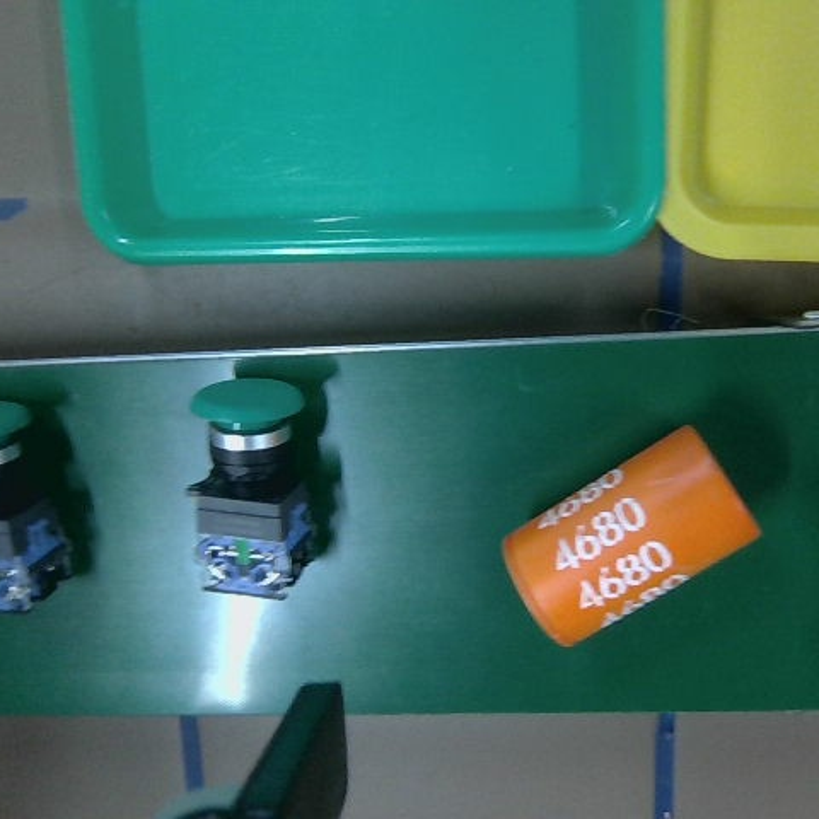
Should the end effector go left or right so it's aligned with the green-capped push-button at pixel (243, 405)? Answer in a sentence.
Aligning the TCP with the green-capped push-button at pixel (243, 405) requires a shift to the left.

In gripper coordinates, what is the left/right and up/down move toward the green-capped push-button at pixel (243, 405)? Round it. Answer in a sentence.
The alignment correction needed for the green-capped push-button at pixel (243, 405) in gripper coordinates is 5 inches left and 2 inches up.

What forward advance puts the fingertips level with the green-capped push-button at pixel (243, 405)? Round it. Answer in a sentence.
The approach-axis offset between the TCP and the green-capped push-button at pixel (243, 405) is 5 inches.

